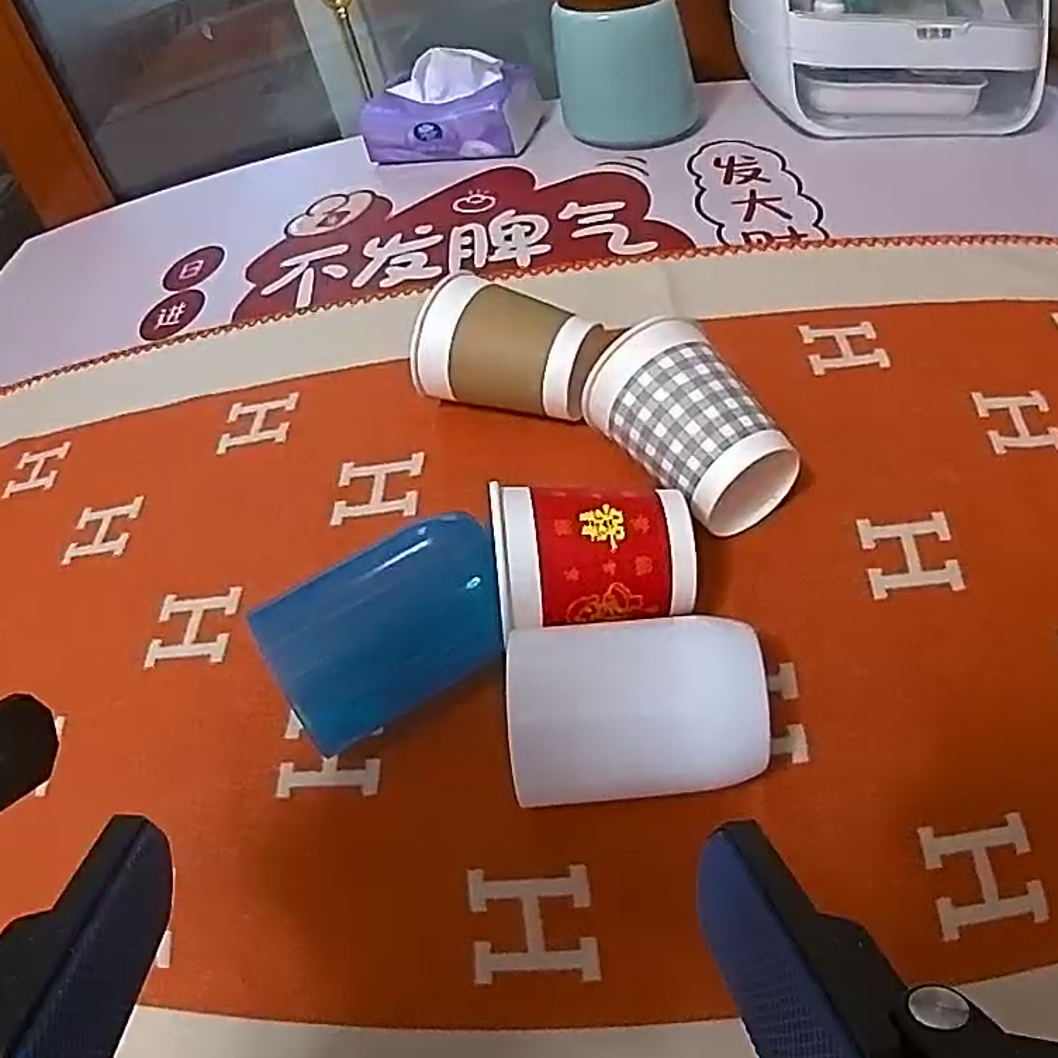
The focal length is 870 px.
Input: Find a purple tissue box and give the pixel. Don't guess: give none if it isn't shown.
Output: (453, 117)
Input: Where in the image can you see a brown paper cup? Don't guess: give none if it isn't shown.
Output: (502, 345)
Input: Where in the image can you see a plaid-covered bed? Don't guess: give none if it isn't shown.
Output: none
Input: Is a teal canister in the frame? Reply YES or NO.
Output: YES
